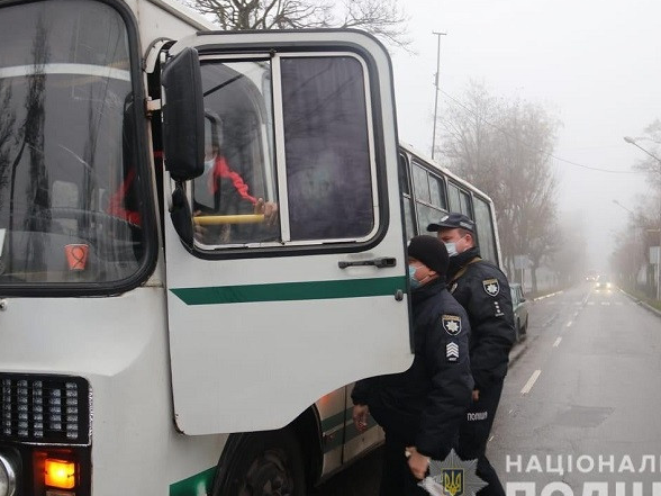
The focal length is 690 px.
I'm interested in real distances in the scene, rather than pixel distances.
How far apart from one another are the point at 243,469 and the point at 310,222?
3.99 ft

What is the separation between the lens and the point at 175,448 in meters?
2.90

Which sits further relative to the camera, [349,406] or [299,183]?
[349,406]

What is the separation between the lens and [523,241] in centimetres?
4476

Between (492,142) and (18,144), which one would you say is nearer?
(18,144)

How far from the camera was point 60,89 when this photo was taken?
2902 mm

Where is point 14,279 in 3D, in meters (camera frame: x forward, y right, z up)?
(2.82, -1.28, -0.13)

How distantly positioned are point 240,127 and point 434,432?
165 cm

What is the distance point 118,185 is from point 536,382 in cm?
1007

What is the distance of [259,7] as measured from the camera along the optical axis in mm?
20608

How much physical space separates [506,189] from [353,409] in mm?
39103

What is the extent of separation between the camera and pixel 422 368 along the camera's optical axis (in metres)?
3.50

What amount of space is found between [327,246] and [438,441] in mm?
1040

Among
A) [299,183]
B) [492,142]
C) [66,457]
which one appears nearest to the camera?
[66,457]

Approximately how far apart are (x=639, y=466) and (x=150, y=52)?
5811mm

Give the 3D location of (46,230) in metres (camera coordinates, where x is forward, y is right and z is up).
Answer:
(2.84, -1.16, 0.07)

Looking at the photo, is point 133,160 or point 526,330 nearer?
point 133,160

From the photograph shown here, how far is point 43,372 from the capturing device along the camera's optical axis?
266 cm

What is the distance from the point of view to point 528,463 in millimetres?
6625

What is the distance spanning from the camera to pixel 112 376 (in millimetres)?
2622

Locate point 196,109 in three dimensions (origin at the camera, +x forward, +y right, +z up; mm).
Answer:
(2595, -501, 516)

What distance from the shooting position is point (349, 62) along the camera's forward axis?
10.4 ft

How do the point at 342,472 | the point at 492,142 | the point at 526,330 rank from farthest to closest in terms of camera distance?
the point at 492,142 → the point at 526,330 → the point at 342,472
